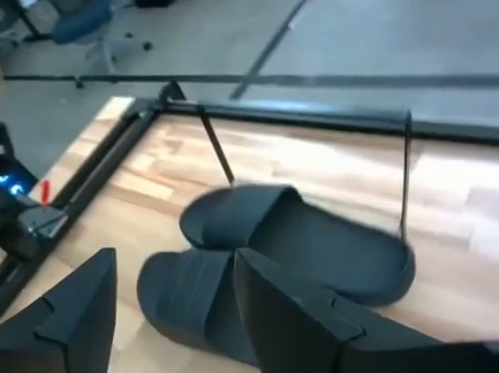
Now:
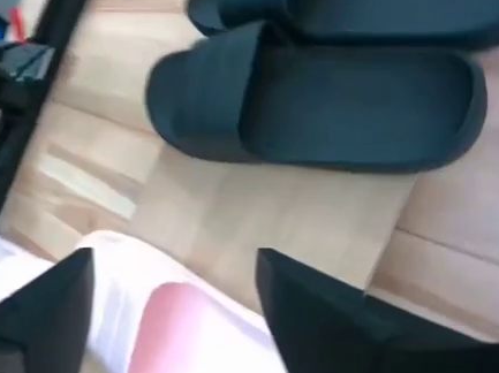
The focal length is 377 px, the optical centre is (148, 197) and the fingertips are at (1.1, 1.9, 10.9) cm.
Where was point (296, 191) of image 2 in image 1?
out of view
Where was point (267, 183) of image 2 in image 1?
out of view
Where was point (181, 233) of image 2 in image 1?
out of view
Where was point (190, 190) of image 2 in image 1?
[160, 367]
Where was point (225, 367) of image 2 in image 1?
out of view
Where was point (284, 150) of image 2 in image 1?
[236, 350]
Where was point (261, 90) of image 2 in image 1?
[225, 304]
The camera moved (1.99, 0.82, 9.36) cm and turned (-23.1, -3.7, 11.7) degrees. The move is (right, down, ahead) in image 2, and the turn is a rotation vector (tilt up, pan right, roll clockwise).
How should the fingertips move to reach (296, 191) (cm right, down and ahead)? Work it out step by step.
Match in image 1: out of view, so can't triangulate
Depth by eye ≈ 26.9 cm
Right of the camera = (x − centre x) × depth ÷ focal length = (296 − 148) × 26.9 ÷ 377 = 10.6 cm
Down from the camera = (y − centre y) × depth ÷ focal length = (191 − 197) × 26.9 ÷ 377 = -0.4 cm
Offset = (right, down, depth) − fingertips = (10.6, -0.4, 26.9) − (1.1, 1.9, 10.9) = (9.5, -2.3, 16.0) cm
Would the fingertips close on that exact spot? no
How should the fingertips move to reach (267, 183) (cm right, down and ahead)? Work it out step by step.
Match in image 1: out of view, so can't triangulate
Depth by eye ≈ 28.3 cm
Right of the camera = (x − centre x) × depth ÷ focal length = (267 − 148) × 28.3 ÷ 377 = 8.9 cm
Down from the camera = (y − centre y) × depth ÷ focal length = (183 − 197) × 28.3 ÷ 377 = -1.1 cm
Offset = (right, down, depth) − fingertips = (8.9, -1.1, 28.3) − (1.1, 1.9, 10.9) = (7.8, -3.0, 17.4) cm
Would the fingertips close on that exact spot? no
